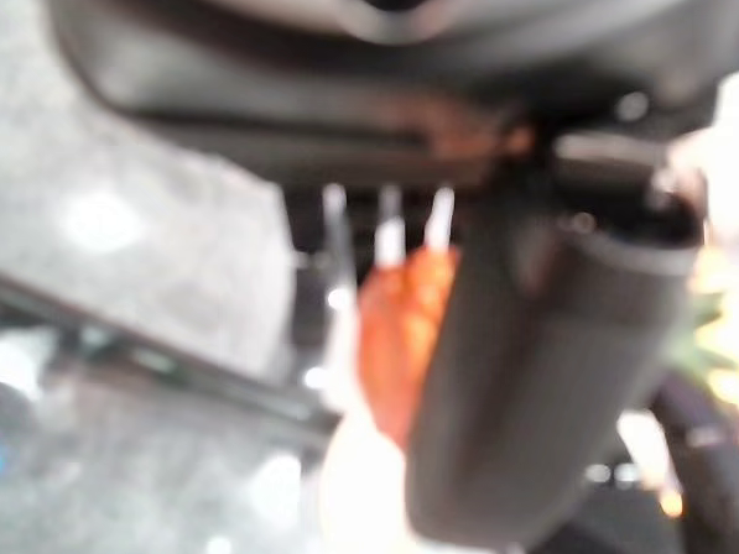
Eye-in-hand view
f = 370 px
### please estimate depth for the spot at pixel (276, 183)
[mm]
It's roughly 75 millimeters from the lens.

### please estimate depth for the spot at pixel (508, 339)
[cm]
I'd say 5.8 centimeters.

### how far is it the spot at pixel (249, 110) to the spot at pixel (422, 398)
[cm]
My estimate is 6.2 centimeters.

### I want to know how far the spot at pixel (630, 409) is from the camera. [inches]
2.3 inches from the camera.

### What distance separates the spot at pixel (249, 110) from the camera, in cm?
About 5.8 centimeters.

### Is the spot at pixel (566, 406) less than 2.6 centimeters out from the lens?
No

